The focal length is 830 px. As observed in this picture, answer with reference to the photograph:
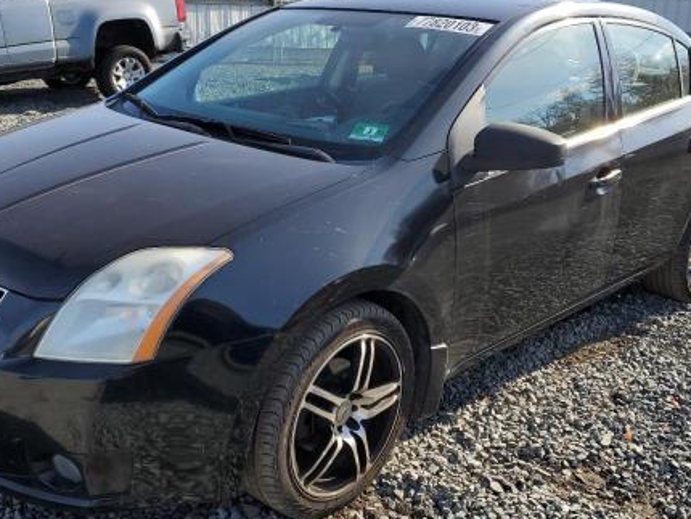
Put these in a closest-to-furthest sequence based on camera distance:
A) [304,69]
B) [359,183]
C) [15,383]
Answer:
[15,383]
[359,183]
[304,69]

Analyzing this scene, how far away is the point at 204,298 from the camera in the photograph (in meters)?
2.19

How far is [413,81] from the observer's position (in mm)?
3067

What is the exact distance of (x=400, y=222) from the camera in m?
2.64

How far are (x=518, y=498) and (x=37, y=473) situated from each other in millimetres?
1560

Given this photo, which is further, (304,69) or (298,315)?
(304,69)

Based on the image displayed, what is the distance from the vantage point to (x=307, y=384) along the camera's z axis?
2.40 meters

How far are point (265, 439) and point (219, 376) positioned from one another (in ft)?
0.87

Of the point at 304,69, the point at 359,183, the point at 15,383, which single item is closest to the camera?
the point at 15,383

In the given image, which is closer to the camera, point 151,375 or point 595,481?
point 151,375

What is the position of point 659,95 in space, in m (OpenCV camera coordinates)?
(1.53, -0.80, 4.08)

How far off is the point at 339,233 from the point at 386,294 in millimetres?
300

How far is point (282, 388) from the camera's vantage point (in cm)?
233

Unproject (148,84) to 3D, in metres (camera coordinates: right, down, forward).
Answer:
(-0.89, -0.79, 3.69)

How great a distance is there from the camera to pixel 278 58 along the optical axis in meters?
3.68

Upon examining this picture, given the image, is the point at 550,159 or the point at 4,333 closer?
the point at 4,333

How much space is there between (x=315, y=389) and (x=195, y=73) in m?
1.78

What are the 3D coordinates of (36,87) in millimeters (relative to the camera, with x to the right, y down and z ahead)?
(-4604, -2559, 12094)

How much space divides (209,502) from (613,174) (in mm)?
2198

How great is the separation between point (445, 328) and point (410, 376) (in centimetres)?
22

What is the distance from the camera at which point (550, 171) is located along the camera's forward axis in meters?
3.21

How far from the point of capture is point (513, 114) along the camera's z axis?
3135 millimetres

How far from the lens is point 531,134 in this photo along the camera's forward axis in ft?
9.13
